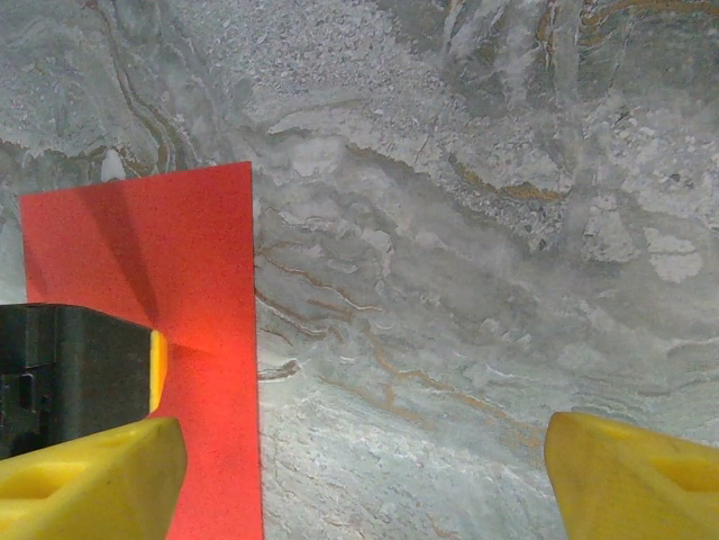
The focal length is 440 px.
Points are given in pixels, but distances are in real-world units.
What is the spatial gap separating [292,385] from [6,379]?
3.86 inches

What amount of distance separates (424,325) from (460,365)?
0.72 inches

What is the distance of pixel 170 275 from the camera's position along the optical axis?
0.220 metres

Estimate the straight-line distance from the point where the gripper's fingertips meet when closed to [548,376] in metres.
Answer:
0.075

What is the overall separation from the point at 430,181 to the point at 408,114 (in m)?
0.026

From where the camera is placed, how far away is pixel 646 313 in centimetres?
12.6

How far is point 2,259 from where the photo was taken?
11.80 inches

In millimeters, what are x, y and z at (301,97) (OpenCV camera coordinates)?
(-24, -70, 178)

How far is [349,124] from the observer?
6.61 inches

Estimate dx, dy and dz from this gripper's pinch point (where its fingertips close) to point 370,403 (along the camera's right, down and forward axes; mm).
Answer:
(2, 16, 77)

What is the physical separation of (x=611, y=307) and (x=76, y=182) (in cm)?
27.8

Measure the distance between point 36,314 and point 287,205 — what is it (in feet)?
0.315

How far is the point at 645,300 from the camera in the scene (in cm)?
12.6

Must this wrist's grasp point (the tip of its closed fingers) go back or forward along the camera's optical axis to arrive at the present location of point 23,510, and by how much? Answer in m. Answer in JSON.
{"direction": "back", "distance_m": 0.034}

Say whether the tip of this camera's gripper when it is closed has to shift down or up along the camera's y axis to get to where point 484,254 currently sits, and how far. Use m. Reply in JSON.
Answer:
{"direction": "up", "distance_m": 0.041}

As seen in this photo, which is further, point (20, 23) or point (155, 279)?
point (20, 23)

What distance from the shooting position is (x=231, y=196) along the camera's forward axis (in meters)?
0.198

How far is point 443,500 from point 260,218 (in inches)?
5.24

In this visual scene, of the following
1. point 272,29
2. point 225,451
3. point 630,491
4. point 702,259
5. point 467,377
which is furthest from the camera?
point 225,451

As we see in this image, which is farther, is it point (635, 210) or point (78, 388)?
point (78, 388)

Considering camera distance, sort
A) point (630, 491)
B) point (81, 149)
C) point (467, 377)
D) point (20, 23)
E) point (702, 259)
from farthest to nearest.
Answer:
point (20, 23) > point (81, 149) > point (467, 377) > point (702, 259) > point (630, 491)

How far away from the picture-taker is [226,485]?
8.25 inches

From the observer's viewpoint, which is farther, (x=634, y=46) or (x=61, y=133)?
(x=61, y=133)

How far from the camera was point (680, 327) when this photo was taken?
0.122 metres

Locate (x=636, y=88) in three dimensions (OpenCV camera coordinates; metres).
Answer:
(0.079, -0.052, 0.124)

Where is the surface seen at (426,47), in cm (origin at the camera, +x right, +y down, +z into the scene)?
(2.3, -7.8, 15.2)

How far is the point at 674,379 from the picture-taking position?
4.86 inches
